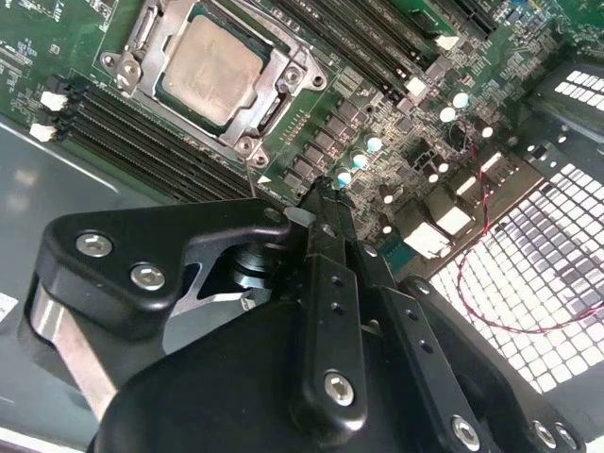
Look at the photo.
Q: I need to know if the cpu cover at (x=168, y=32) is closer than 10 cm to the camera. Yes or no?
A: no
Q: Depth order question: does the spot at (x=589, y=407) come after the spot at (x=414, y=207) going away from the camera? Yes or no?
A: no
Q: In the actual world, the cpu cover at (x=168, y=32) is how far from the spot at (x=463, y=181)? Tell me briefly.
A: Looks like 17.5 cm.
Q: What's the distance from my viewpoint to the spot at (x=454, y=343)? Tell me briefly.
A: About 9.9 cm from the camera.
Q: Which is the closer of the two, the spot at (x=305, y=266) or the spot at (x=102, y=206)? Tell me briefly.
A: I'd say the spot at (x=305, y=266).
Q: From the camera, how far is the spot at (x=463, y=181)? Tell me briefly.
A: 21.4 cm, roughly.
